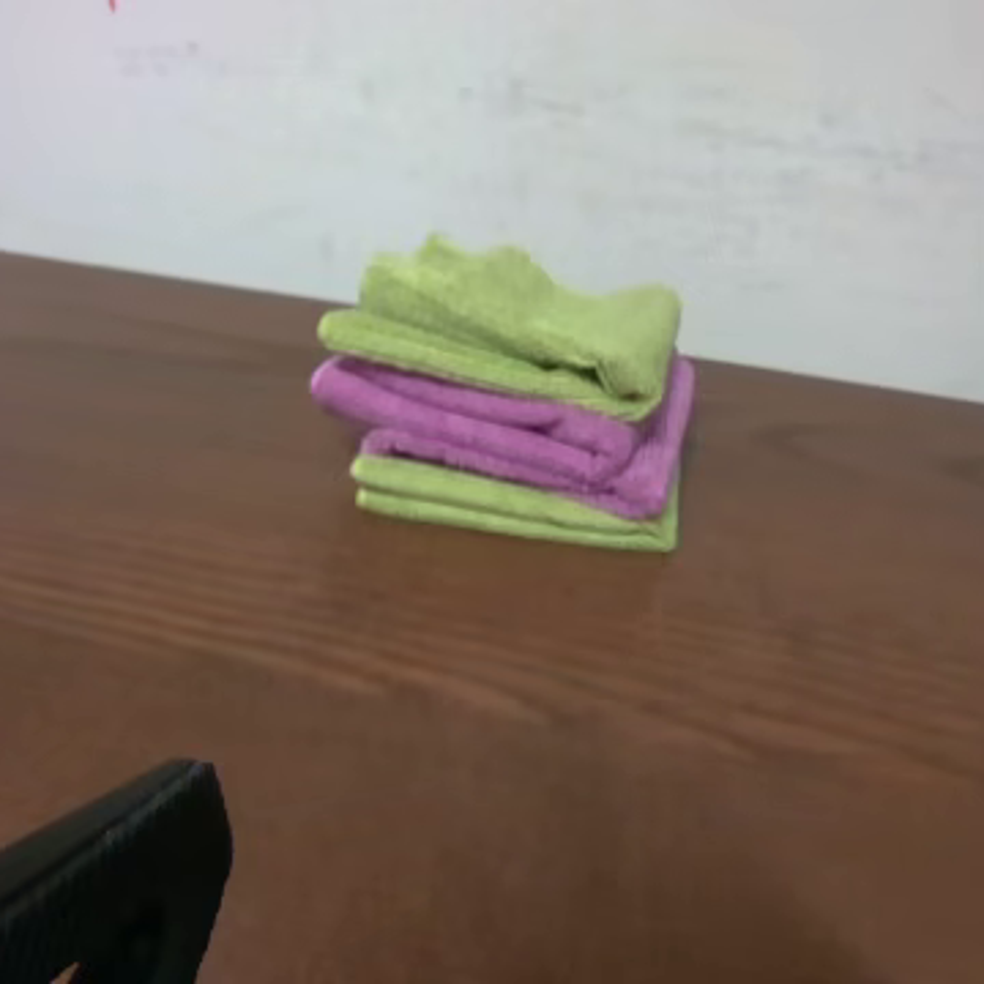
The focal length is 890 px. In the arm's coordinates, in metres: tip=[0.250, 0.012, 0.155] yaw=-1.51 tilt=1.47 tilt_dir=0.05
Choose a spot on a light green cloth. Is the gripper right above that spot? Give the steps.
Light green cloth: at (463, 315)
Where the gripper would land: below the picture
Offset right in the picture ≈ -0.063 m
Offset up in the picture ≈ 0.306 m
Picture right, in the arm's axes = (cos(yaw), sin(yaw)) = (cos(-1.51), sin(-1.51)) = (0.061, -0.998)
Picture up, in the arm's axes = (-sin(yaw), cos(yaw)) = (0.998, 0.061)
Move = offset right × picture right + offset up × picture up = -0.063 × (0.061, -0.998) + 0.306 × (0.998, 0.061) = (0.302, 0.082) m
New position = tip + move = (0.250, 0.012) + (0.302, 0.082) = (0.552, 0.094) m
Length of the move = √(0.302² + 0.082²) = 0.313 m
Lined up (within 0.02 m)? 0.313 ≥ 0.02, so no
